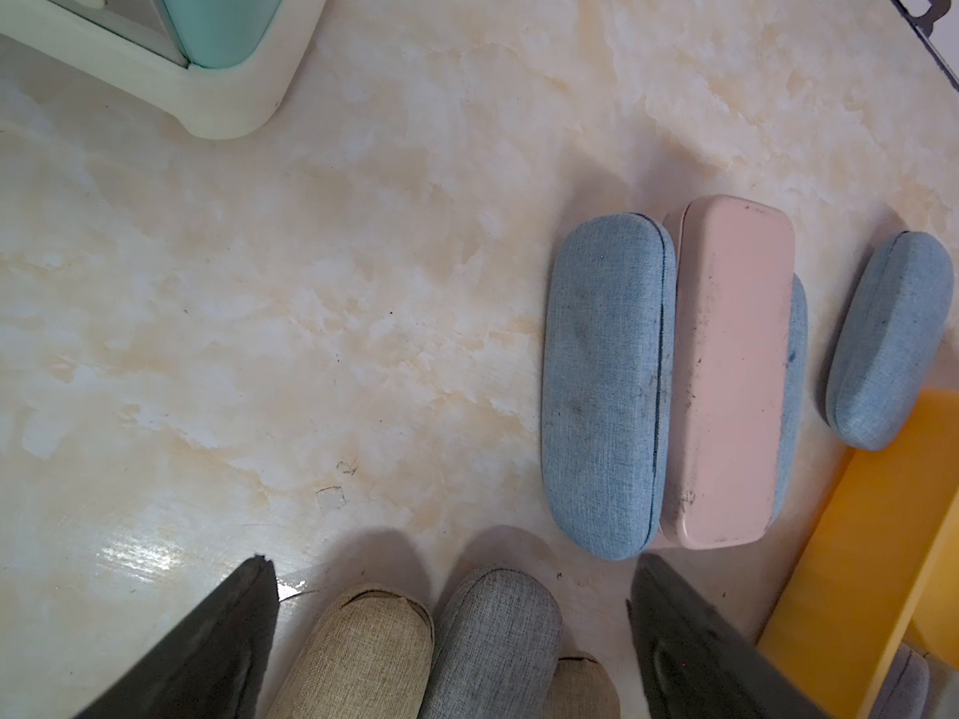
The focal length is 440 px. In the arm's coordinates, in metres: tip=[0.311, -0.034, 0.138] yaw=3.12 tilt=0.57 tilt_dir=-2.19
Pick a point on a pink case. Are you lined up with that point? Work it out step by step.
Pink case: pixel (734, 236)
Spot straight below the gripper: (358, 453)
Offset right in the image ≈ 0.167 m
Offset up in the image ≈ 0.097 m
Image right, in the arm's axes = (cos(yaw), sin(yaw)) = (cos(3.12), sin(3.12)) = (-1.000, 0.022)
Image up, in the arm's axes = (-sin(yaw), cos(yaw)) = (-0.022, -1.000)
Move = offset right × image right + offset up × image up = 0.167 × (-1.000, 0.022) + 0.097 × (-0.022, -1.000) = (-0.169, -0.093) m
Target = tip + move = (0.311, -0.034) + (-0.169, -0.093) = (0.142, -0.127) m
Length of the move = √((-0.169)² + (-0.093)²) = 0.193 m
Lined up (within 0.02 m)? 0.193 ≥ 0.02, so no
